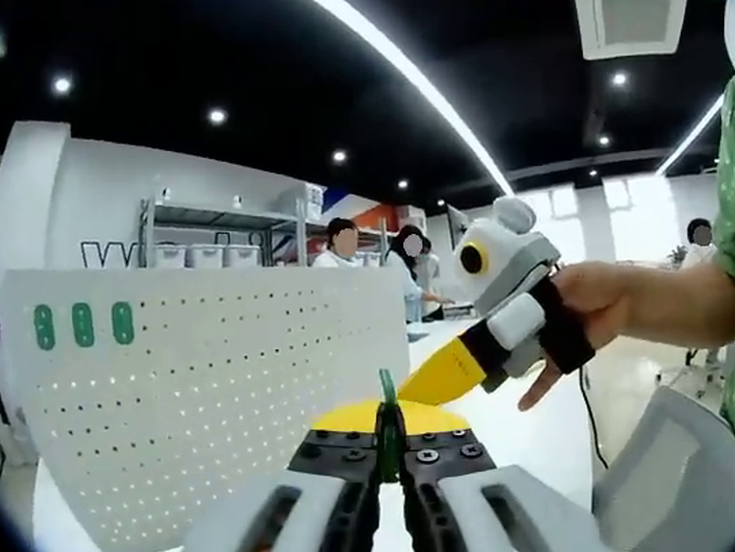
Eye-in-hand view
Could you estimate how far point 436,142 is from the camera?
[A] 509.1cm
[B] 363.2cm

B

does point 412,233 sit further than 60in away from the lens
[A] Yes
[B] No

A

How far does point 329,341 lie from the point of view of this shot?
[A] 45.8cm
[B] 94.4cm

A

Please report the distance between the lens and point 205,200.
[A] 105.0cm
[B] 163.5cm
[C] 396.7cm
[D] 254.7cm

D

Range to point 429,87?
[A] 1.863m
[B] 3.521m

A

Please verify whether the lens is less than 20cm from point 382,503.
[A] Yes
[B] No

B

